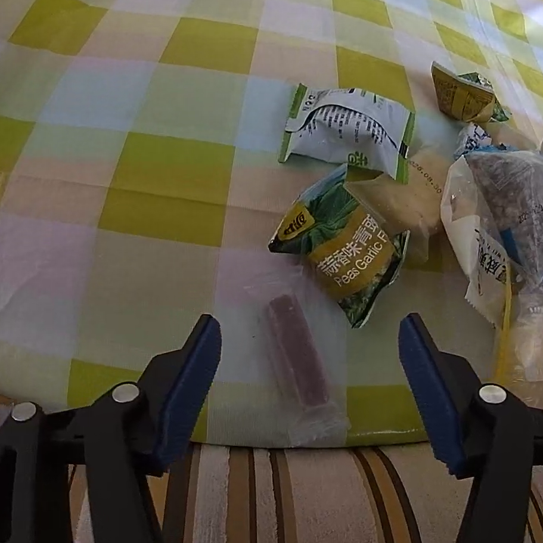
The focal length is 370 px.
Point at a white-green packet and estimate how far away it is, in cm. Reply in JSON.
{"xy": [346, 130], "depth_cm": 17.0}
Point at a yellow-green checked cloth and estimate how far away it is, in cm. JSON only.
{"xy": [83, 85], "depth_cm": 16.7}
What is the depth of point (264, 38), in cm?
22.5
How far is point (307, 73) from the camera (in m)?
0.220
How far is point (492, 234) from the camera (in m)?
0.167
